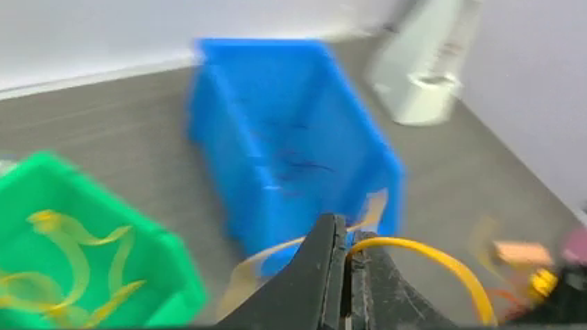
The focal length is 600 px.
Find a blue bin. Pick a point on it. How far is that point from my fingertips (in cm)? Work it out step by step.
Where the fingertips would meet: at (348, 240), depth ≈ 14.9 cm
Blue bin: at (285, 133), depth ≈ 72.9 cm
Forward = object depth − fingertip depth = 72.9 − 14.9 = 58.0 cm
Right of the fingertips ≈ -8.9 cm
Down from the fingertips ≈ -5.8 cm
Total distance = √(forward² + right² + down²) = √(58.0² + (-8.9)² + (-5.8)²) = 59.0 cm
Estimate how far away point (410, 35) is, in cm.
80.7
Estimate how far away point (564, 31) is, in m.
0.848
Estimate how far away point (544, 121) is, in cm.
90.4
